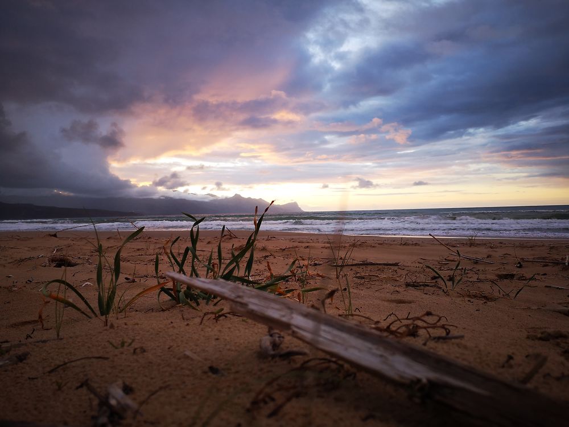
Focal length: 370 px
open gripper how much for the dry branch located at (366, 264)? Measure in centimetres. 2.1
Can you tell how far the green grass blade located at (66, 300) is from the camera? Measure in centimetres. 63.7
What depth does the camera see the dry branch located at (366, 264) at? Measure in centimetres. 151.5
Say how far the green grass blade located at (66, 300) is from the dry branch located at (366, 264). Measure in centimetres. 113.2
